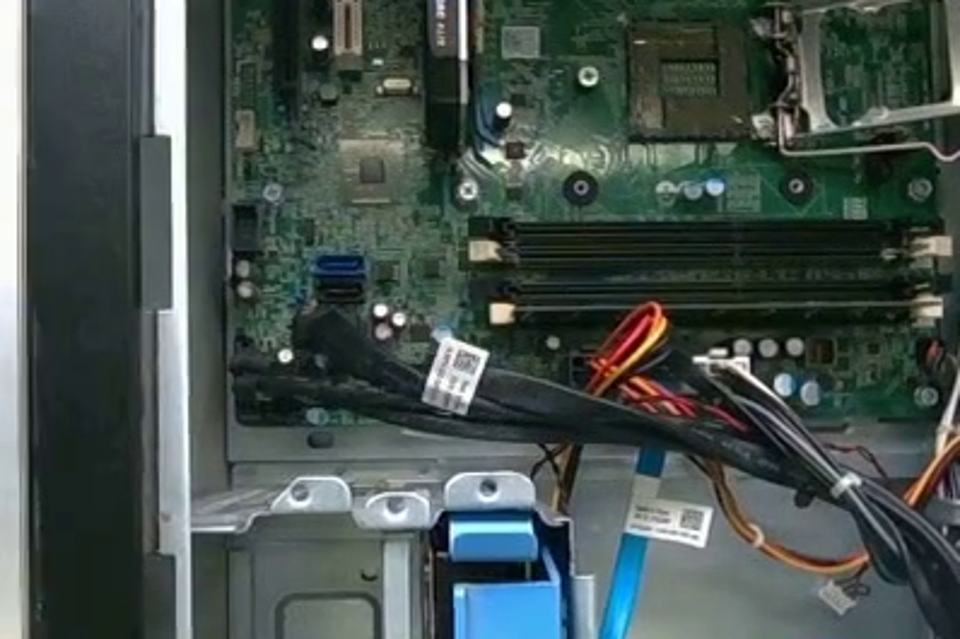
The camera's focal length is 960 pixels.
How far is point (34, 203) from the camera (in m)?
0.168
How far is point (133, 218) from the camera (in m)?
0.170
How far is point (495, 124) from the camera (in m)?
0.325
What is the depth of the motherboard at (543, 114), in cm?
31.8
